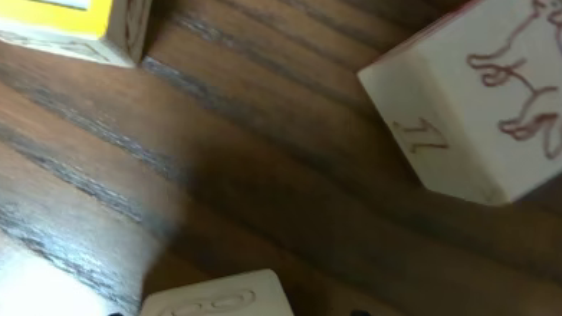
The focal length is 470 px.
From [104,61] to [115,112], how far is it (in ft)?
0.038

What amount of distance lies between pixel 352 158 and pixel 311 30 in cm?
2.9

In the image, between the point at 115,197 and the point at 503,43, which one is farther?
the point at 115,197

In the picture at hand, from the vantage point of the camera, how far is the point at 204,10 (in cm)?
10.0

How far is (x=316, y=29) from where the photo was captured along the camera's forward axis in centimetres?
10.3

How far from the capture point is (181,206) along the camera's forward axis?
101 millimetres

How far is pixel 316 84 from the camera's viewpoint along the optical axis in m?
0.104

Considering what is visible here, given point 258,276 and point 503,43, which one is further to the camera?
point 258,276

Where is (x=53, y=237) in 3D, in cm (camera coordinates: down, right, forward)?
(1.8, -5.0, 9.7)

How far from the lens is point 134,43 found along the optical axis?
8.8cm

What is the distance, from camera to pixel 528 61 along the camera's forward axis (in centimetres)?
7.7

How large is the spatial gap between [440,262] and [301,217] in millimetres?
34

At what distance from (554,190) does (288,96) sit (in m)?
0.064

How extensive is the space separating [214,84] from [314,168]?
29 millimetres

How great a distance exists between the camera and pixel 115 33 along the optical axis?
0.240 ft

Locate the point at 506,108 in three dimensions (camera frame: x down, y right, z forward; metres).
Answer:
(-0.008, 0.035, 0.077)

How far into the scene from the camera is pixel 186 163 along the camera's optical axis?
0.100 metres

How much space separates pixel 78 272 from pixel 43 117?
3.5 centimetres

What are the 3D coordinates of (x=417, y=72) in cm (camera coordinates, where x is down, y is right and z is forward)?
(-1.3, 2.1, 7.7)

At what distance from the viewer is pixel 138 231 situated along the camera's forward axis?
0.100 meters

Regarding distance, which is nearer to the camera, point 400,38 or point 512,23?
point 512,23
